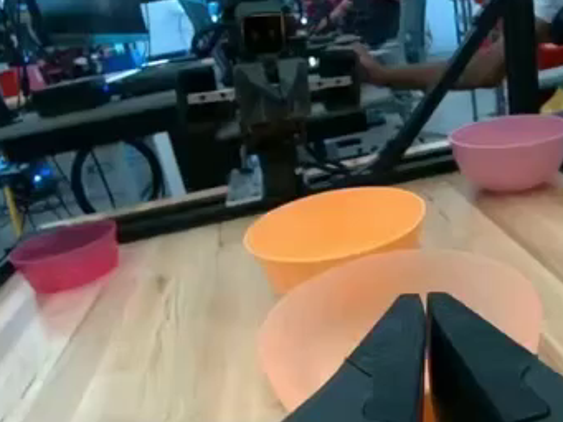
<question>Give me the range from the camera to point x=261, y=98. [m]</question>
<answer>approx. 0.539 meters</answer>
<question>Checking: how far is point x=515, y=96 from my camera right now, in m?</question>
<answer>approx. 0.721 meters</answer>
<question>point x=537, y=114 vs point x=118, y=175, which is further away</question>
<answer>point x=118, y=175</answer>
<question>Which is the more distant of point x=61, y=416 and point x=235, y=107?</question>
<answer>point x=235, y=107</answer>
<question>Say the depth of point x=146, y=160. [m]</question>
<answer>approx. 1.995 meters</answer>
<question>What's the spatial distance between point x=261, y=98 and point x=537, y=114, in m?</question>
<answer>approx. 0.375 meters</answer>
